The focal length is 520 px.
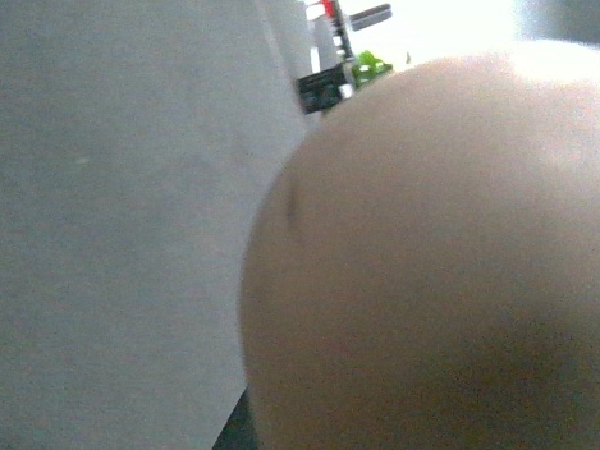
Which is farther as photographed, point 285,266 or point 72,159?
point 72,159

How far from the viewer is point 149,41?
0.492m

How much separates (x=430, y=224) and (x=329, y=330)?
1.4 centimetres

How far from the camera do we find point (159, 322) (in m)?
0.340

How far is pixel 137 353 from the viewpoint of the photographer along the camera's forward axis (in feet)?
0.996

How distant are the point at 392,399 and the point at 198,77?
598 mm

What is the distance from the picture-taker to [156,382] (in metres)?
0.313

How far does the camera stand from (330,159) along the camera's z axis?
0.055 m

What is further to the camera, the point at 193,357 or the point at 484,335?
the point at 193,357

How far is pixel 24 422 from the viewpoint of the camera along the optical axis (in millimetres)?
211

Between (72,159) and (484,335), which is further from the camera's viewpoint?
(72,159)

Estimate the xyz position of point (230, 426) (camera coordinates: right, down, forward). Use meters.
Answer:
(-0.011, 0.031, 0.078)

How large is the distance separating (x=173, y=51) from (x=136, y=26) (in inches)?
2.95

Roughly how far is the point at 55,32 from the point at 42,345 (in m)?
0.218

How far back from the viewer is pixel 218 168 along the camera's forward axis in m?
0.568

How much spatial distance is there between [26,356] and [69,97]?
0.180 meters

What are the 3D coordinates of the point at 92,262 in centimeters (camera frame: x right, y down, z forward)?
(-12.0, 2.2, 29.3)

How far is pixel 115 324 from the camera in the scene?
293 millimetres

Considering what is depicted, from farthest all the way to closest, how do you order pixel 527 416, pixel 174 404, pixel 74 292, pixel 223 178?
1. pixel 223 178
2. pixel 174 404
3. pixel 74 292
4. pixel 527 416

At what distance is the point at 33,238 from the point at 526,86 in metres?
0.256

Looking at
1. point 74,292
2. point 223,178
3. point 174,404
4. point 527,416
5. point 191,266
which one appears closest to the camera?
point 527,416

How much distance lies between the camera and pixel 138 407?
28.8cm

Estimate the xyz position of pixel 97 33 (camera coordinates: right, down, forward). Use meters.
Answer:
(-0.156, -0.147, 0.399)
